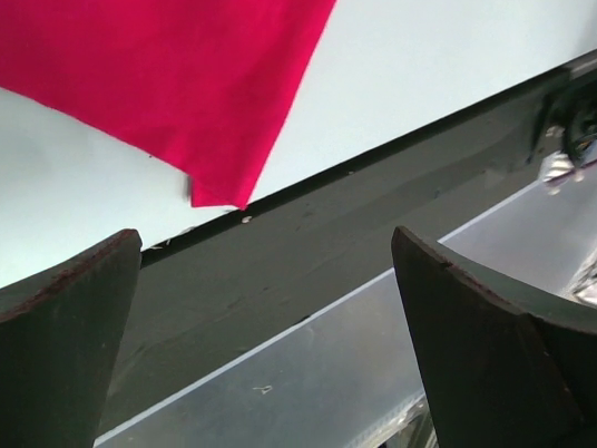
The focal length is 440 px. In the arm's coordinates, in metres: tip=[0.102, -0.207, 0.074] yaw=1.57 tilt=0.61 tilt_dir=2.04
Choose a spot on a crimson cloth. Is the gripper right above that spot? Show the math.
Crimson cloth: at (168, 29)
Spot straight below the gripper: (187, 150)
Offset right in the picture ≈ -0.002 m
Offset up in the picture ≈ 0.054 m
Picture right, in the arm's axes = (cos(yaw), sin(yaw)) = (cos(1.57), sin(1.57)) = (0.001, 1.000)
Picture up, in the arm's axes = (-sin(yaw), cos(yaw)) = (-1.000, 0.001)
Move = offset right · picture right + offset up · picture up = -0.002 · (0.001, 1.000) + 0.054 · (-1.000, 0.001) = (-0.054, -0.002) m
Goal = tip + move = (0.102, -0.207) + (-0.054, -0.002) = (0.048, -0.209) m
Distance to move = √((-0.054)² + (-0.002)²) = 0.054 m
Lined up (within 0.02 m)? 0.054 ≥ 0.02, so no
